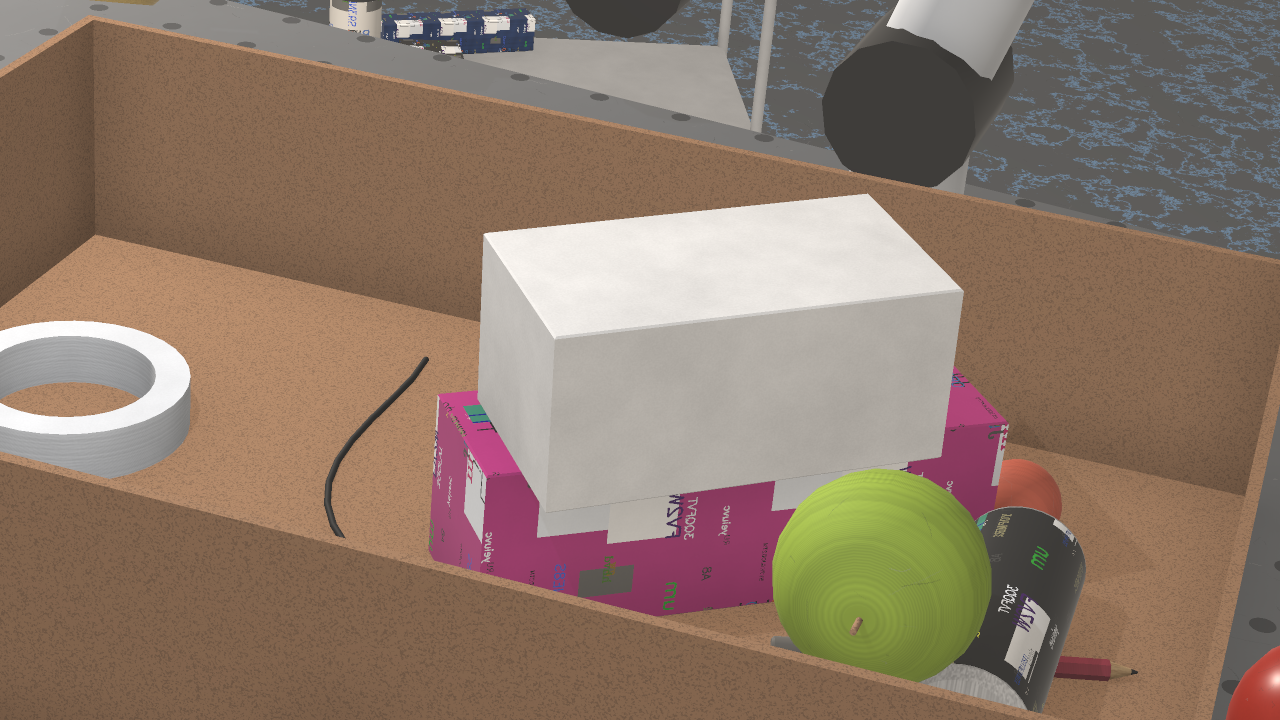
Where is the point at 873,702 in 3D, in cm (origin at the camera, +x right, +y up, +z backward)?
(7.5, -11.0, -82.8)

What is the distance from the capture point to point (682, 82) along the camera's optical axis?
3153mm

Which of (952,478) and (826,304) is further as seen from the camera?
(952,478)

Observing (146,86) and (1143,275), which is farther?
(146,86)

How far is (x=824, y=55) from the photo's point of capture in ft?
13.587

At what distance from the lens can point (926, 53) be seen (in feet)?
4.026

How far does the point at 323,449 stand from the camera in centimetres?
115.7

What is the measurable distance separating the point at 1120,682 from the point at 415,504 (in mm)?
309

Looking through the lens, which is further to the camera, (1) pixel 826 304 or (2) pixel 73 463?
(2) pixel 73 463

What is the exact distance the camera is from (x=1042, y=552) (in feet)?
3.387

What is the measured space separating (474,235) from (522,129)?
64 millimetres

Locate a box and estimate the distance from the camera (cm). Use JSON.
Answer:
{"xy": [713, 349], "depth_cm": 96.9}

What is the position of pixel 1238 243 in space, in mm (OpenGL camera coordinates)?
(838, 163, -3622)

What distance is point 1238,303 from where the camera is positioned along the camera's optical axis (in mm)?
1155

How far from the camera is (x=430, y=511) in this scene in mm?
1117

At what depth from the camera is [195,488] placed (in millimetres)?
1117

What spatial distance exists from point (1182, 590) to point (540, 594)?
37.5cm

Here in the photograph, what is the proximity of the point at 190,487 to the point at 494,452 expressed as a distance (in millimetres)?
172
